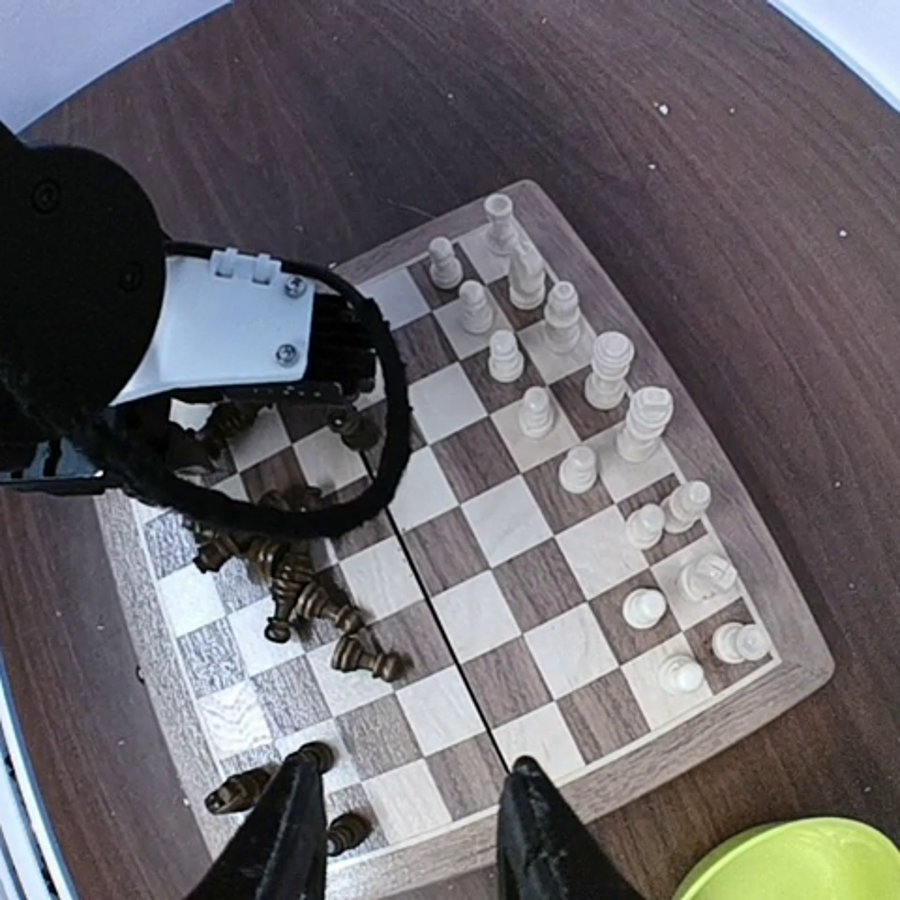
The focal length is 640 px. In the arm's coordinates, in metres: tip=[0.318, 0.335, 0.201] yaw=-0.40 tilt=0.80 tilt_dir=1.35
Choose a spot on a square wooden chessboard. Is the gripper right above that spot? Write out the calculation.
Square wooden chessboard: at (495, 576)
Spot straight below the gripper: (483, 721)
Offset right in the image ≈ 0.007 m
Offset up in the image ≈ 0.060 m
Image right, in the arm's axes = (cos(yaw), sin(yaw)) = (cos(-0.40), sin(-0.40)) = (0.921, -0.389)
Image up, in the arm's axes = (-sin(yaw), cos(yaw)) = (0.389, 0.921)
Move = offset right · image right + offset up · image up = 0.007 · (0.921, -0.389) + 0.060 · (0.389, 0.921) = (0.030, 0.053) m
New position = tip + move = (0.318, 0.335) + (0.030, 0.053) = (0.348, 0.388) m
Length of the move = √(0.030² + 0.053²) = 0.061 m
Lined up (within 0.02 m)? 0.061 ≥ 0.02, so no
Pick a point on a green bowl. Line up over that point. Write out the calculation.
Green bowl: at (812, 857)
Spot straight below the gripper: (483, 721)
Offset right in the image ≈ 0.146 m
Offset up in the image ≈ -0.081 m
Image right, in the arm's axes = (cos(yaw), sin(yaw)) = (cos(-0.40), sin(-0.40)) = (0.921, -0.389)
Image up, in the arm's axes = (-sin(yaw), cos(yaw)) = (0.389, 0.921)
Move = offset right · image right + offset up · image up = 0.146 · (0.921, -0.389) + (-0.081) · (0.389, 0.921) = (0.103, -0.131) m
New position = tip + move = (0.318, 0.335) + (0.103, -0.131) = (0.421, 0.204) m
Length of the move = √(0.103² + (-0.131)²) = 0.167 m
Lined up to begin with (within 0.02 m)? 0.167 ≥ 0.02, so no
